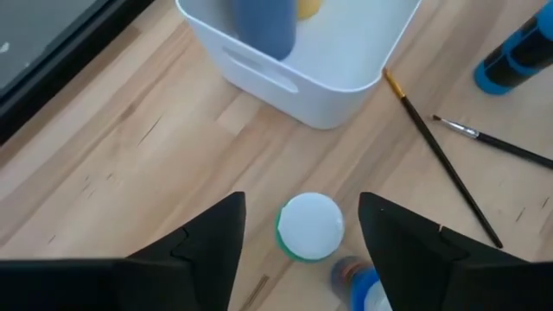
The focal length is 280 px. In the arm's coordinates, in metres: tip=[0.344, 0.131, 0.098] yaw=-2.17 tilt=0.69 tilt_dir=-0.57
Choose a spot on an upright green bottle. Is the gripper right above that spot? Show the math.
Upright green bottle: pixel (310, 226)
Going straight down, the gripper lands at: (303, 209)
Gap right in the image ≈ 0.002 m
Gap up in the image ≈ -0.007 m
Image right, in the arm's axes = (cos(yaw), sin(yaw)) = (cos(-2.17), sin(-2.17)) = (-0.564, -0.826)
Image up, in the arm's axes = (-sin(yaw), cos(yaw)) = (0.826, -0.564)
Move = gap right * image right + gap up * image up = 0.002 * (-0.564, -0.826) + (-0.007) * (0.826, -0.564) = (-0.007, 0.002) m
Target = tip + move = (0.344, 0.131) + (-0.007, 0.002) = (0.337, 0.133) m
Distance to move = sqrt((-0.007)^2 + 0.002^2) = 0.007 m
Lined up (within 0.02 m)? 0.007 < 0.02, so yes
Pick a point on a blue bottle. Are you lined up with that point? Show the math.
Blue bottle: pixel (367, 286)
Going straight down, the gripper lands at: (303, 209)
Gap right in the image ≈ 0.031 m
Gap up in the image ≈ -0.032 m
Image right, in the arm's axes = (cos(yaw), sin(yaw)) = (cos(-2.17), sin(-2.17)) = (-0.564, -0.826)
Image up, in the arm's axes = (-sin(yaw), cos(yaw)) = (0.826, -0.564)
Move = gap right * image right + gap up * image up = 0.031 * (-0.564, -0.826) + (-0.032) * (0.826, -0.564) = (-0.044, -0.008) m
Target = tip + move = (0.344, 0.131) + (-0.044, -0.008) = (0.300, 0.123) m
Distance to move = sqrt((-0.044)^2 + (-0.008)^2) = 0.045 m
Lined up (within 0.02 m)? 0.045 >= 0.02, so no
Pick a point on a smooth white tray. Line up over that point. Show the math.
Smooth white tray: pixel (336, 60)
Going straight down, the gripper lands at: (303, 209)
Gap right in the image ≈ 0.038 m
Gap up in the image ≈ 0.142 m
Image right, in the arm's axes = (cos(yaw), sin(yaw)) = (cos(-2.17), sin(-2.17)) = (-0.564, -0.826)
Image up, in the arm's axes = (-sin(yaw), cos(yaw)) = (0.826, -0.564)
Move = gap right * image right + gap up * image up = 0.038 * (-0.564, -0.826) + 0.142 * (0.826, -0.564) = (0.096, -0.111) m
Target = tip + move = (0.344, 0.131) + (0.096, -0.111) = (0.440, 0.020) m
Distance to move = sqrt(0.096^2 + (-0.111)^2) = 0.147 m
Already lined up (within 0.02 m)? 0.147 >= 0.02, so no
